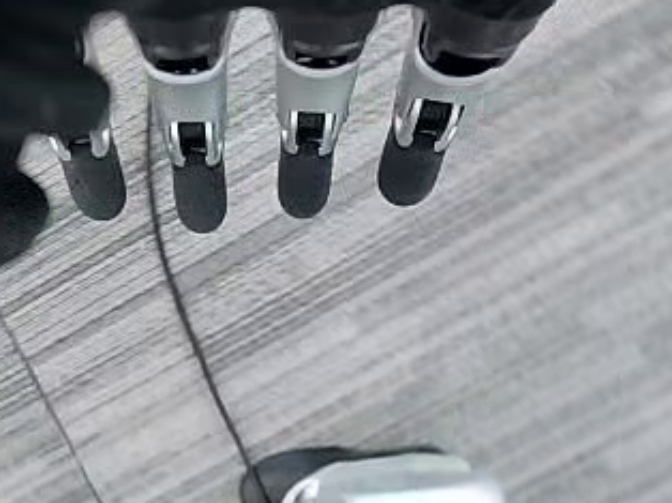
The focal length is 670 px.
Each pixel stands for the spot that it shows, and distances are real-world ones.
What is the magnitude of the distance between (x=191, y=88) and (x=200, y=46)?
0.02m

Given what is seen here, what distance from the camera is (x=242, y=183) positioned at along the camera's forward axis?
1.935ft

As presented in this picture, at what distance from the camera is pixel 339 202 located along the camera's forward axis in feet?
1.95

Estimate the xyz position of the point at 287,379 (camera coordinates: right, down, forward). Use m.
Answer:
(-0.038, 0.108, 0.571)

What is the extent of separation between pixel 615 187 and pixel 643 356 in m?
0.13

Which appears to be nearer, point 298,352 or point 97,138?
point 97,138

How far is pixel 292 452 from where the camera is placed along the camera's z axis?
0.56 meters

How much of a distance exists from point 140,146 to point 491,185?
0.954ft

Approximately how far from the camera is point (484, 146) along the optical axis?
60.8 cm

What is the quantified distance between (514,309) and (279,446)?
0.22m

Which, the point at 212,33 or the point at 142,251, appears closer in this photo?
the point at 212,33

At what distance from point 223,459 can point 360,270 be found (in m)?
0.20

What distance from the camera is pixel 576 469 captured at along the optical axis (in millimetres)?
579

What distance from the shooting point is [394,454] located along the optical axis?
1.870 feet

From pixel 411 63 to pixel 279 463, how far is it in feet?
1.53

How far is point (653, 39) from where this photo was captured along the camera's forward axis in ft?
2.06

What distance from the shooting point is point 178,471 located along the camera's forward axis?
553 mm

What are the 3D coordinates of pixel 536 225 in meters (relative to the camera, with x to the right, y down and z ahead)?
(0.153, -0.016, 0.603)

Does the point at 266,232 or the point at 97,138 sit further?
the point at 266,232

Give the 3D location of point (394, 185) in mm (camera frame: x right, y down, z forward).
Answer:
(15, -17, 201)

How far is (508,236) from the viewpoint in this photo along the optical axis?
600mm
